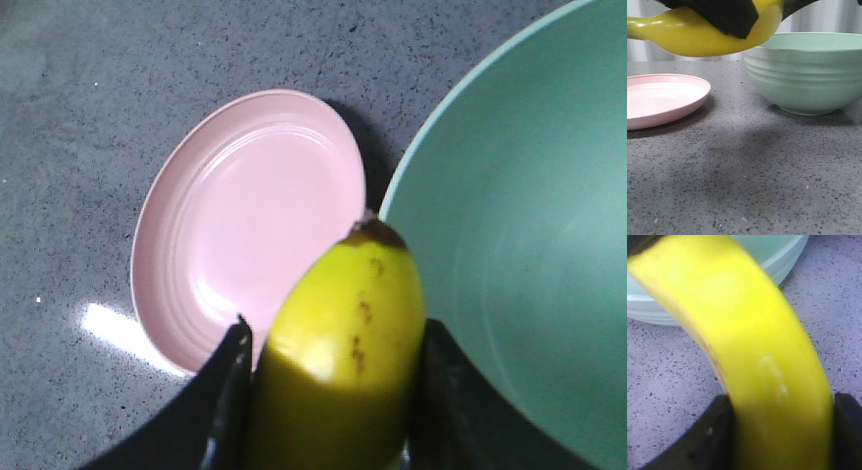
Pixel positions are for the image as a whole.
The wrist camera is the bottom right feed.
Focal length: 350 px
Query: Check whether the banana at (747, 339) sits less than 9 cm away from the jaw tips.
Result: yes
